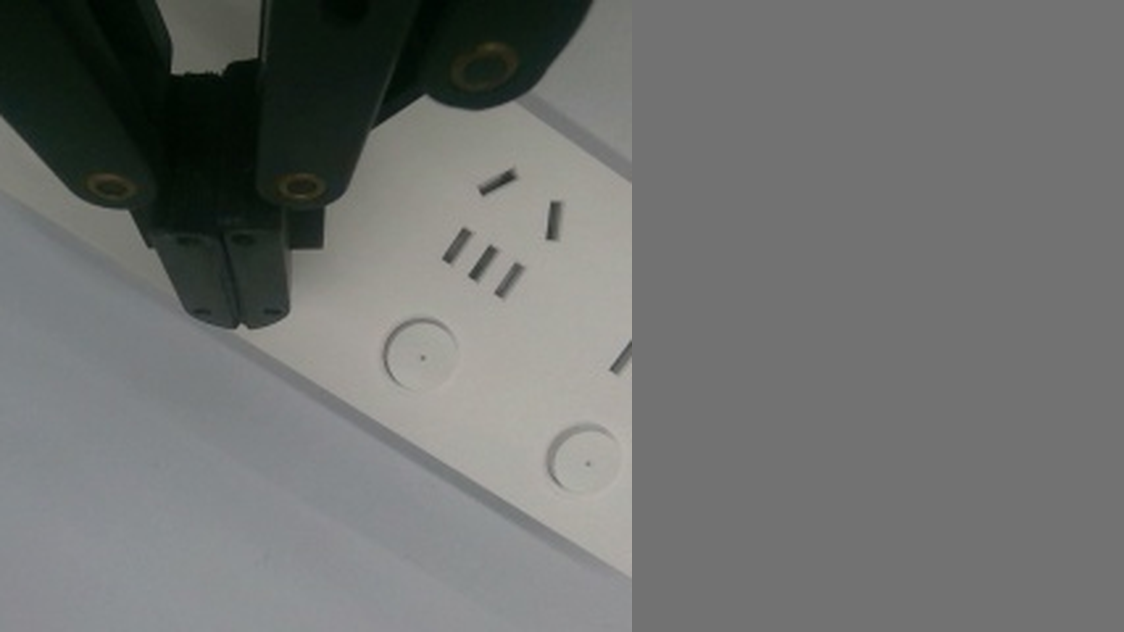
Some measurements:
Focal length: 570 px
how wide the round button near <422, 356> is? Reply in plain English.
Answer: Just about 15 mm.
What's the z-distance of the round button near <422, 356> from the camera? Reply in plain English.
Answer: Around 115 mm.
